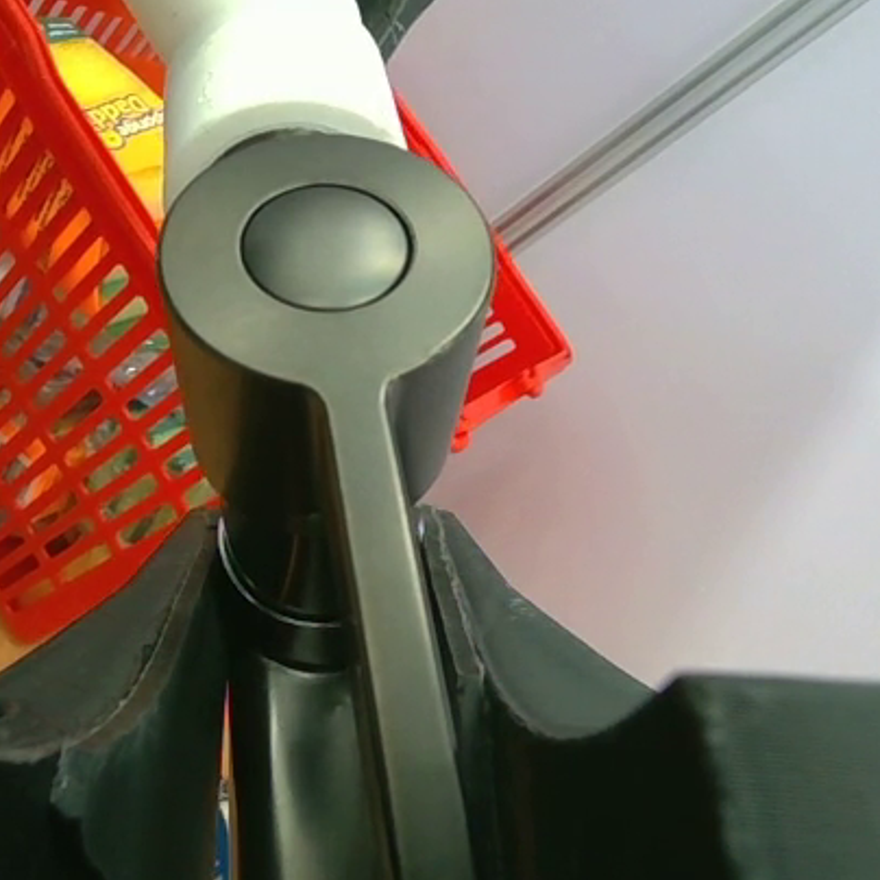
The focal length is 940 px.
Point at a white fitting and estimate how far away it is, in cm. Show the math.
Location: (245, 35)
Edge pixels: (164, 62), (358, 11)
Apparent span = √((358 - 164)² + (62 - 11)²) = 201 px
Real span ≈ 3.1 cm
Distance = focal length × real span / apparent span = 940 × 3.1 / 201 = 14.5 cm
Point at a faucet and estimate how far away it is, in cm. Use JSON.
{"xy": [332, 393], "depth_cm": 7.4}
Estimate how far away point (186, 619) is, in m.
0.10
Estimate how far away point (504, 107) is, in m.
0.82
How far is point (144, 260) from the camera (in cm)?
36.1
